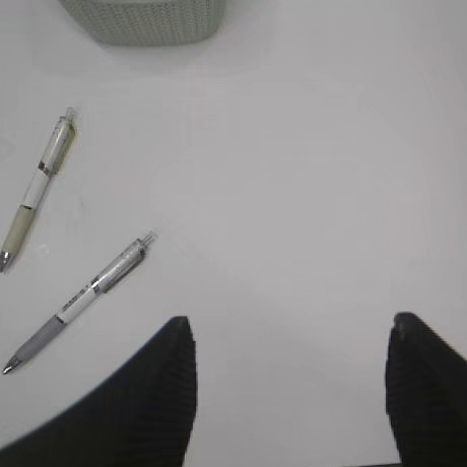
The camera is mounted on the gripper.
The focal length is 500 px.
From the middle of the image, which direction, right or left, should a sideways sweep go so that it reaches the border having never met the pen holder at pixel <122, 22>?
A. right
B. left

A

To find the pen holder at pixel <122, 22> in a copy of this photo rotated 180 degrees, should you look on the left or right?
A. right
B. left

A

